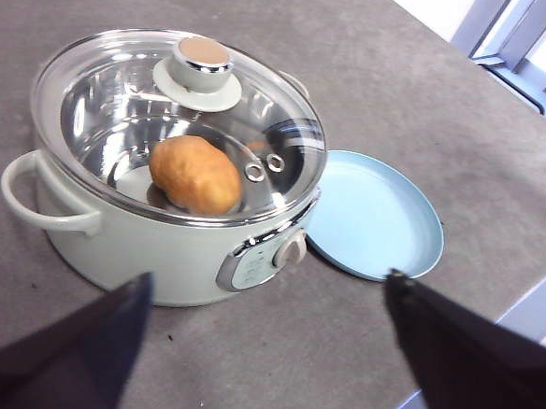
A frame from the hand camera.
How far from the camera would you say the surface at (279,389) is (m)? I'd estimate 0.367 meters.
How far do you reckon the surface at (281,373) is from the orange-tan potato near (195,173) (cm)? Somewhere around 19.1 centimeters.
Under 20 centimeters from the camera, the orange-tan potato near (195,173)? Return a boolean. false
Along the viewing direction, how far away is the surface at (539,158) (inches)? Maybe 30.3 inches.
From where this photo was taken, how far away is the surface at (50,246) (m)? It's about 0.397 meters away.
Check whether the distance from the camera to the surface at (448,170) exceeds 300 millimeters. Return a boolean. true
